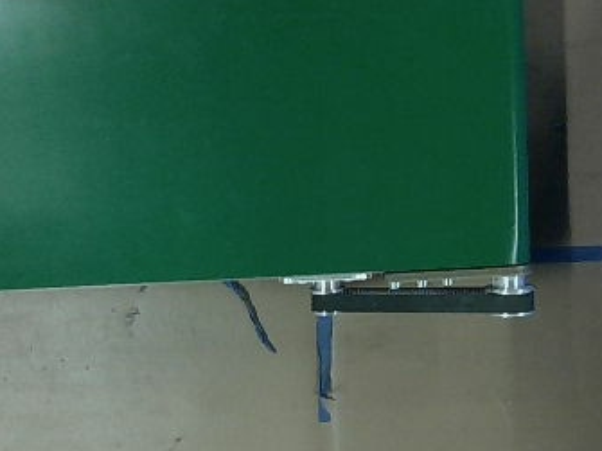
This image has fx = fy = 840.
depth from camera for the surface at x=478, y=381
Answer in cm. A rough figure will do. I'd say 51 cm.
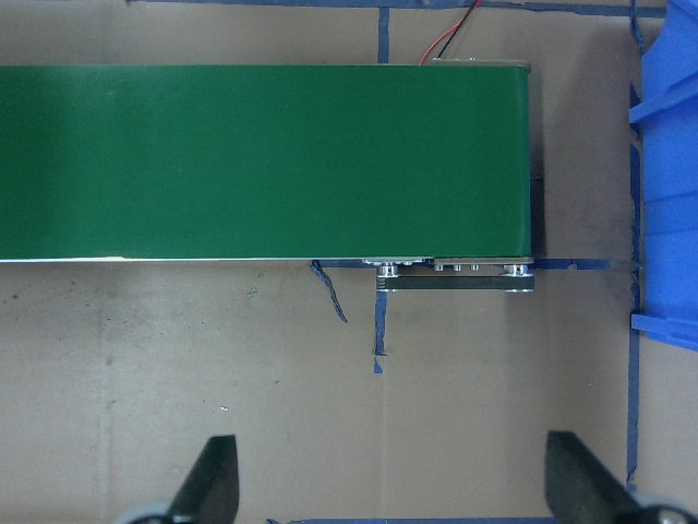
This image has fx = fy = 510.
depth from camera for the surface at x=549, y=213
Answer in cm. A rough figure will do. I'd say 47 cm.
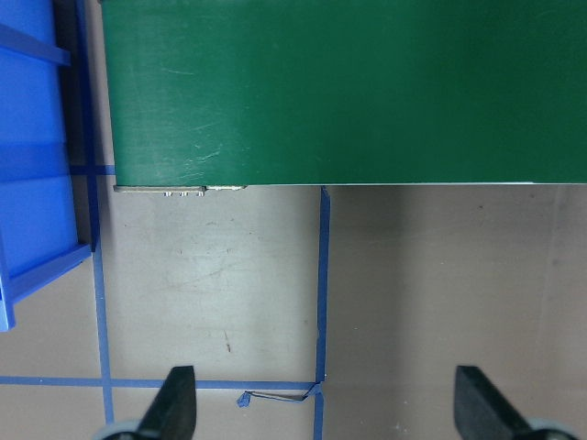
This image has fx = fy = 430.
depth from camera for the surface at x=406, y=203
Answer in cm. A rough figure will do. I'd say 44 cm.
